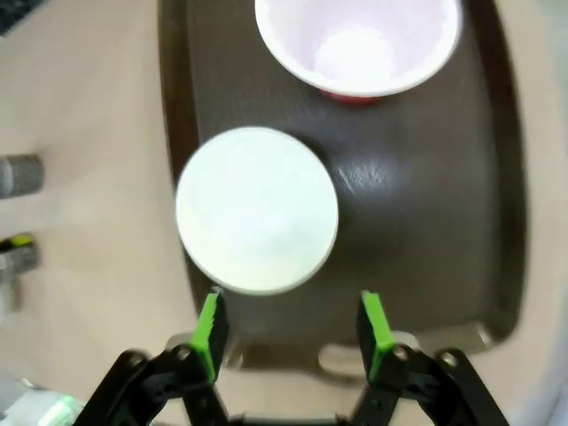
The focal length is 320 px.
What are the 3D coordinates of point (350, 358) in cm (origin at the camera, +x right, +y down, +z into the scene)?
(5.7, 12.7, 27.4)

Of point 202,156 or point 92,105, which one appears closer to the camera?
point 202,156

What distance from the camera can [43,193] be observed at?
312 millimetres

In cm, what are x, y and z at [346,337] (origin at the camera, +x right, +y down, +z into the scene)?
(5.3, 10.7, 27.7)

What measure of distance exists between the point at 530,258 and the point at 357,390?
0.21 metres

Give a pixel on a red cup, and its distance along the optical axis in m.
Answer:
(357,40), 0.225 m

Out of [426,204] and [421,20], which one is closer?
[421,20]

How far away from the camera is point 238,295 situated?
0.28m

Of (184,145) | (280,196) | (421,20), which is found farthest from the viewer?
(184,145)

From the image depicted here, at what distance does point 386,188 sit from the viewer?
0.25 metres

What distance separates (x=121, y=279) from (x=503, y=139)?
0.39 metres

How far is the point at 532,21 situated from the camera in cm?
19.3

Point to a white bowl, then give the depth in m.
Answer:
(258, 210), 0.210 m

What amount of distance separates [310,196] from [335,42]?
0.430 ft

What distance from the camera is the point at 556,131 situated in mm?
210

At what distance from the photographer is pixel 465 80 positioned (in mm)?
220

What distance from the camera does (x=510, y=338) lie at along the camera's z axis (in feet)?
0.83

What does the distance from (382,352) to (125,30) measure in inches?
13.78

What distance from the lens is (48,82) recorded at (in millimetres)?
287
